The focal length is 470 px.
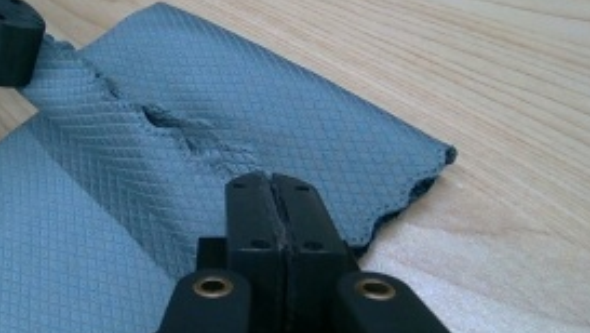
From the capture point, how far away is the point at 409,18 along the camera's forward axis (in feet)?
0.62

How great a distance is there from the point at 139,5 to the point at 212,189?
0.13 meters

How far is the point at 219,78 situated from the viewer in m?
0.15

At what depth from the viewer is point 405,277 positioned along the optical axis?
127 mm

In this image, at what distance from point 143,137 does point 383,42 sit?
0.10 metres

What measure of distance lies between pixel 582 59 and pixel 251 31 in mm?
115

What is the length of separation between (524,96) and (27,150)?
0.17 meters

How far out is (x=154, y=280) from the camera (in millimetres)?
115

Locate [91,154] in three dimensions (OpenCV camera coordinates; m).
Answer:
(-0.065, -0.004, 0.143)

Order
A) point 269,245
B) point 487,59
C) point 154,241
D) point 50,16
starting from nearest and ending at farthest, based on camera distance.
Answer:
point 269,245, point 154,241, point 487,59, point 50,16

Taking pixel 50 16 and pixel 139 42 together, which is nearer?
pixel 139 42

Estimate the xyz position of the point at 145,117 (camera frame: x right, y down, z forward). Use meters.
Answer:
(-0.041, -0.013, 0.124)

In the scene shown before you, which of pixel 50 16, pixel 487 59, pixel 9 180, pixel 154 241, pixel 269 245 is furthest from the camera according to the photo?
pixel 50 16

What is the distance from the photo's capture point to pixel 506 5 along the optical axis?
0.19 m

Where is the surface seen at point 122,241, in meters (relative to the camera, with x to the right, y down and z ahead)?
(-0.049, 0.021, 0.126)

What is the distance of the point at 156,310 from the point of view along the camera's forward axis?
0.11m

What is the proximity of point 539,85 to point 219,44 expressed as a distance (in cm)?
10.6

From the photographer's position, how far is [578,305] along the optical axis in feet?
0.40

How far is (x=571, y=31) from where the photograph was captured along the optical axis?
181 millimetres

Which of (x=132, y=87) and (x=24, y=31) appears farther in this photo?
(x=132, y=87)

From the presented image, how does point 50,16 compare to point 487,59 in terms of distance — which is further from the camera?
point 50,16

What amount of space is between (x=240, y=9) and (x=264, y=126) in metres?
0.09

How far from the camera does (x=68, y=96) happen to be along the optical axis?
135mm
